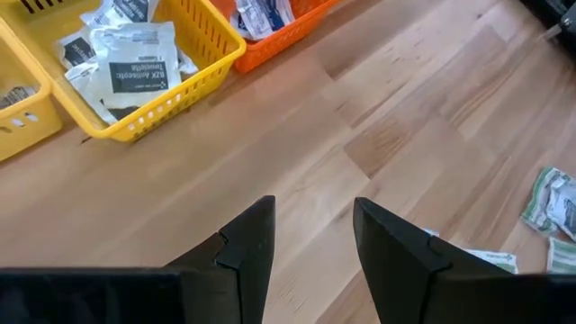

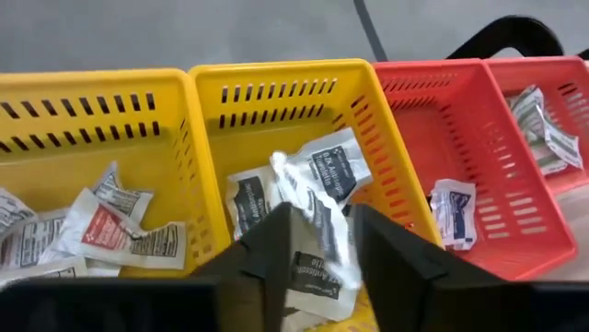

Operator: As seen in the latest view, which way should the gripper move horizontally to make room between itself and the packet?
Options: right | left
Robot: right
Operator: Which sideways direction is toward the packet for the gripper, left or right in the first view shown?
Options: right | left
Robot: left
